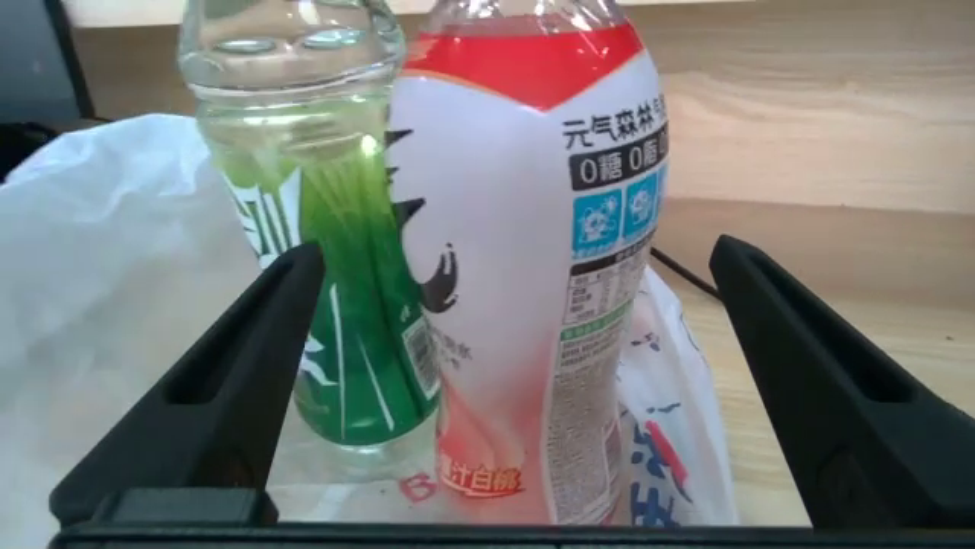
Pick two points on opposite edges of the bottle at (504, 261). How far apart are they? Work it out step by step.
True size ≈ 5.3 cm
Endpoints: (407, 261), (645, 261)
Apparent size = 645 - 407 = 238 px
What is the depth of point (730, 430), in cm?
22.3
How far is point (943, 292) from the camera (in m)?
0.297
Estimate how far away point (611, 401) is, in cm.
14.9
